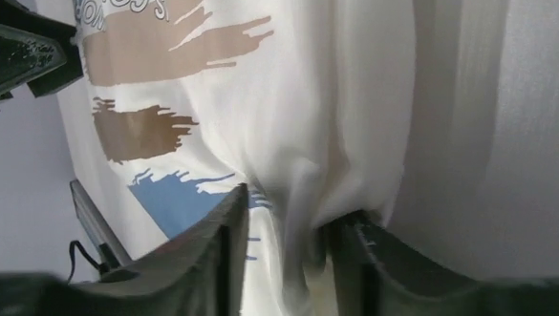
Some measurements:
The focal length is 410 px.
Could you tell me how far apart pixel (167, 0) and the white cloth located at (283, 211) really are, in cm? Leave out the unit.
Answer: 10.2
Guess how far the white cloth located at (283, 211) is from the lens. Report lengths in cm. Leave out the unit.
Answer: 13.6
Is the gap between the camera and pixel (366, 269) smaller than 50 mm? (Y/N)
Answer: N
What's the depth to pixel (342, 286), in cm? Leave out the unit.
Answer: 10.9
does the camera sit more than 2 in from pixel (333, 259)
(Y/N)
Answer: Y
